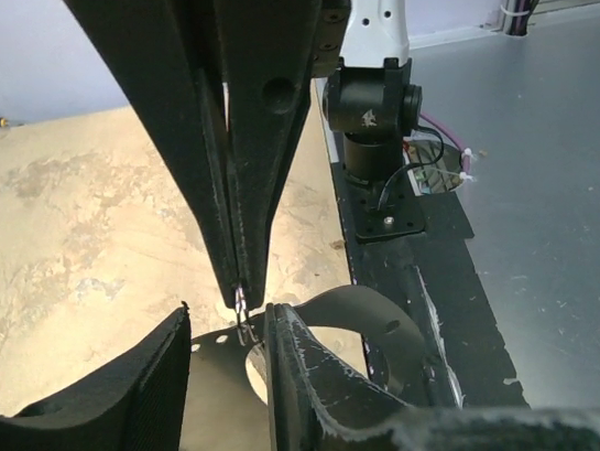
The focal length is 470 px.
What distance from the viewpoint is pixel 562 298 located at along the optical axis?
0.422 m

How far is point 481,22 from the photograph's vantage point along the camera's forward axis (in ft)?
2.424

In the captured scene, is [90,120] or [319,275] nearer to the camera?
[319,275]

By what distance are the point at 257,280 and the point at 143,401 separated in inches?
2.86

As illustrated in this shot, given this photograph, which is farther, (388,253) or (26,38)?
(26,38)

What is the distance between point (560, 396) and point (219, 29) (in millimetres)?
385

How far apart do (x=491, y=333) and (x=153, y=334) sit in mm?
360

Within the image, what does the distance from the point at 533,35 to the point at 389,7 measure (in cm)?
41.3

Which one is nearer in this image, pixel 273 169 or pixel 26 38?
pixel 273 169

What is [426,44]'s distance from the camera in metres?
0.723

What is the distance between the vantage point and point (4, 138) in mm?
707

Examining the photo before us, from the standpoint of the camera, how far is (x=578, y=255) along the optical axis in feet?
1.475

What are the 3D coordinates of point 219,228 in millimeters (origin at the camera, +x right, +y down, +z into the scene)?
(-23, 1, 130)

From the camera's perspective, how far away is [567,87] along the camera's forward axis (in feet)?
2.026

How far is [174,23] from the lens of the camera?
89mm

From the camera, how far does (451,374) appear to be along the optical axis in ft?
1.269

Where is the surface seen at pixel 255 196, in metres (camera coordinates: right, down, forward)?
(-0.012, -0.007, 0.125)
